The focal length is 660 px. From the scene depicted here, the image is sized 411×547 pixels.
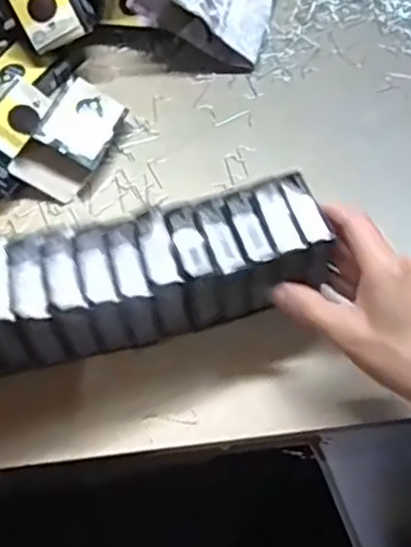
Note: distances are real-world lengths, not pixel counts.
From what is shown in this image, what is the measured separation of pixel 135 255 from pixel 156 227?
0.073ft

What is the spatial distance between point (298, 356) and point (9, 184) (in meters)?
0.26

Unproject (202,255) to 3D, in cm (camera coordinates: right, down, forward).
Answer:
(-0.2, -1.1, 39.8)

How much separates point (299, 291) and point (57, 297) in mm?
144

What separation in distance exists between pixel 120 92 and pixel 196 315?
26.5 cm

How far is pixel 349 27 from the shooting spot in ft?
2.06

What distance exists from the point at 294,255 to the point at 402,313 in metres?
0.08

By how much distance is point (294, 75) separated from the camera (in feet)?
1.96

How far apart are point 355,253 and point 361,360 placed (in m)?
0.06

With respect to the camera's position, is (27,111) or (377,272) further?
(27,111)

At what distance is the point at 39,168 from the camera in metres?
0.53

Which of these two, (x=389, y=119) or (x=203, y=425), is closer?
(x=203, y=425)

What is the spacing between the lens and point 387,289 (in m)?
0.37

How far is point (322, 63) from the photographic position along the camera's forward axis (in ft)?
1.98

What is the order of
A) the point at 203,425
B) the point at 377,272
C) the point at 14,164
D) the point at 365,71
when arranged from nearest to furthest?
the point at 377,272
the point at 203,425
the point at 14,164
the point at 365,71

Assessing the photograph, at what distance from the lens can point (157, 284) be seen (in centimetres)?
39.2

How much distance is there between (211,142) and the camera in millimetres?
554

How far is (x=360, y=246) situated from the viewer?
389 mm

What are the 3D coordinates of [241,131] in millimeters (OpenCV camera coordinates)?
(31, -121, 558)

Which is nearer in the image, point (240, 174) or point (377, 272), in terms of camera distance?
point (377, 272)

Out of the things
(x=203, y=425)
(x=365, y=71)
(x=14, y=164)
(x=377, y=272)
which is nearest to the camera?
(x=377, y=272)

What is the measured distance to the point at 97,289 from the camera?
1.283 ft

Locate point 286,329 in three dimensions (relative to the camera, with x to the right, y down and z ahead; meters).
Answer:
(0.055, 0.038, 0.452)
